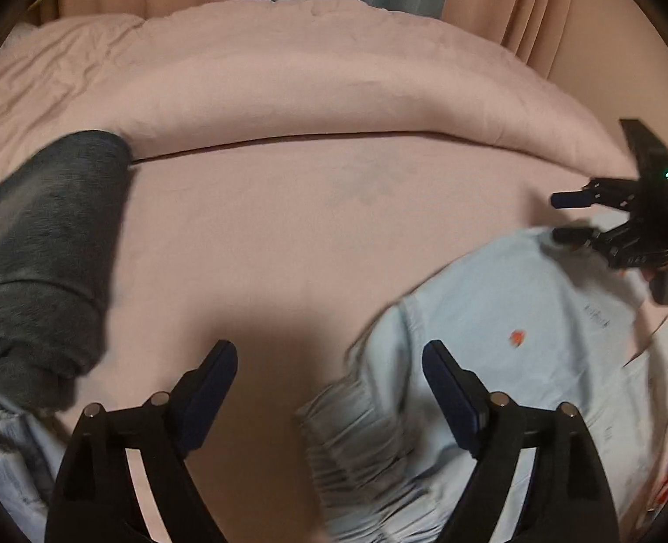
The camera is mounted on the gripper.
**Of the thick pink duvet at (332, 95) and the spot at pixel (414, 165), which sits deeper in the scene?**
the spot at pixel (414, 165)

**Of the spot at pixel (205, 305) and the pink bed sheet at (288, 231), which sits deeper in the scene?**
the pink bed sheet at (288, 231)

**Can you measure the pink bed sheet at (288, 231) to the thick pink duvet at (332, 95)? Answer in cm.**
13.9 centimeters

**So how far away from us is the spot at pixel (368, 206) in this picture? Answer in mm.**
215 millimeters

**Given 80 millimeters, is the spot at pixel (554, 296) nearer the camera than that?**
no

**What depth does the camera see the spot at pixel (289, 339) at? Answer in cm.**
15.4 centimeters

